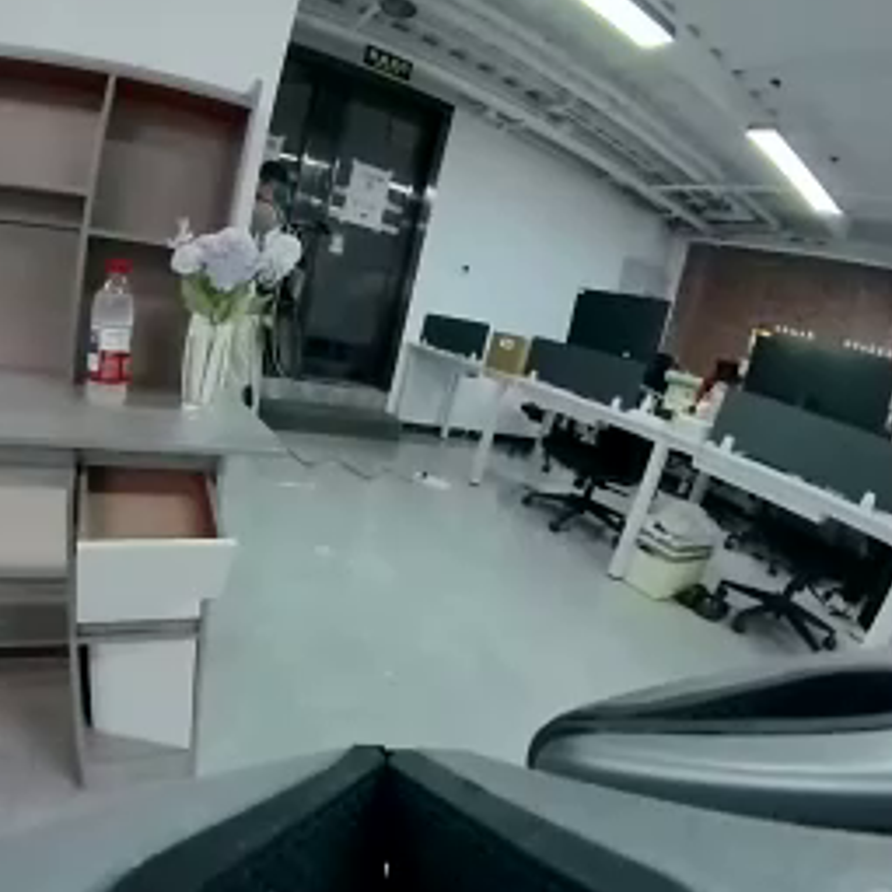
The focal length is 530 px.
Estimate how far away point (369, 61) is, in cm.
269.0
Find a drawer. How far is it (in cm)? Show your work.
Pixel: (155, 550)
Opposite edges: (75, 547), (232, 547)
Size in the image = 232 - 75 = 157 px
Actual size ≈ 19.5 cm
Distance = focal length * actual size / size in the image = 530 * 19.5 / 157 = 65.8 cm
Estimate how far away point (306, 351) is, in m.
3.985
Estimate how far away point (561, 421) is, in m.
3.635
